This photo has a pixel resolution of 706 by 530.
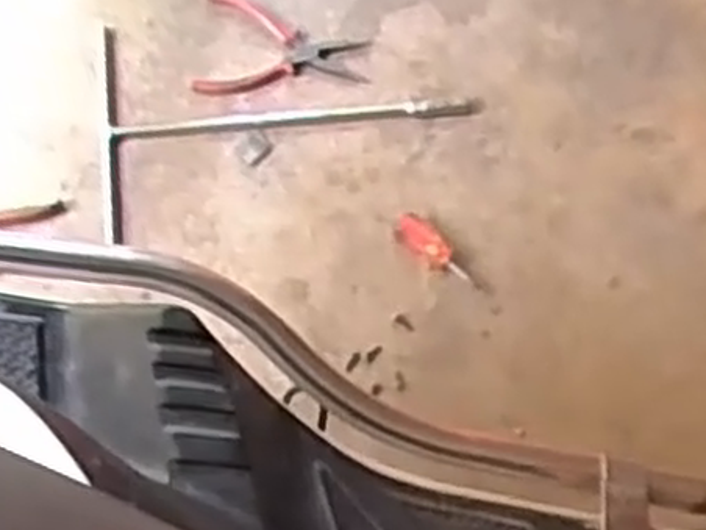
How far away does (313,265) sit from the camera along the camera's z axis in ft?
3.284

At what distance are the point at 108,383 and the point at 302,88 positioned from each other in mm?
548

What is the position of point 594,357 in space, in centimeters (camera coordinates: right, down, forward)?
(19.2, 7.3, 97.0)

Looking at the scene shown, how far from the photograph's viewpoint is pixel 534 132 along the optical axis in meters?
1.047

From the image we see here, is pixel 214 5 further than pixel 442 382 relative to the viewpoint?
Yes

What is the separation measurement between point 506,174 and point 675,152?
14.4cm

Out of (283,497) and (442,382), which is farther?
(442,382)

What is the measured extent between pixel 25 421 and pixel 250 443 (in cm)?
18.2

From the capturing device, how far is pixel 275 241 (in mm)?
1007

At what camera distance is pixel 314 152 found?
1033mm

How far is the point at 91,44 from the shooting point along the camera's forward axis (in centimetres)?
106.8

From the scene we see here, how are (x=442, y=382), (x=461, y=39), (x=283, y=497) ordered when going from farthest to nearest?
(x=461, y=39), (x=442, y=382), (x=283, y=497)

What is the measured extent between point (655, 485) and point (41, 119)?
612 millimetres

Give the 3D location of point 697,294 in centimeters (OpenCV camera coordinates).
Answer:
(28.0, 2.4, 99.1)

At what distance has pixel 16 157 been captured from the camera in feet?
3.263

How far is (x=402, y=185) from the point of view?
40.37 inches

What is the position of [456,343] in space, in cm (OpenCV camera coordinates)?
(8.3, 6.3, 97.7)

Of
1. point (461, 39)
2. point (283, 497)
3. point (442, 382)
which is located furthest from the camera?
point (461, 39)

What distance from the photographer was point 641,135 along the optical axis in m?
1.036

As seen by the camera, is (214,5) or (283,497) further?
(214,5)

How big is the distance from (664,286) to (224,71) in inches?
16.38

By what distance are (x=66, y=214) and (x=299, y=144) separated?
203 millimetres

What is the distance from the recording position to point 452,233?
100.8 centimetres
